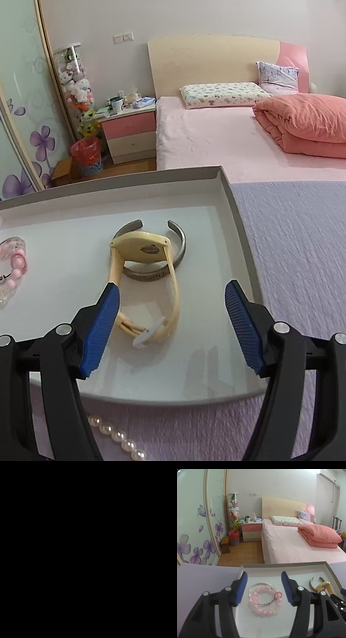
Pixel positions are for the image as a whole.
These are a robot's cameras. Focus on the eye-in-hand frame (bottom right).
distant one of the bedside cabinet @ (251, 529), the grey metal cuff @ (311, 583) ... bedside cabinet
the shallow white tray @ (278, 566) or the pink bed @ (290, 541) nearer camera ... shallow white tray
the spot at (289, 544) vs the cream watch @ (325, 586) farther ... spot at (289, 544)
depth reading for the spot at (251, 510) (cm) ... 174.7
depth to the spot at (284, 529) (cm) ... 137.0
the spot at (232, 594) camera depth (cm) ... 7.0
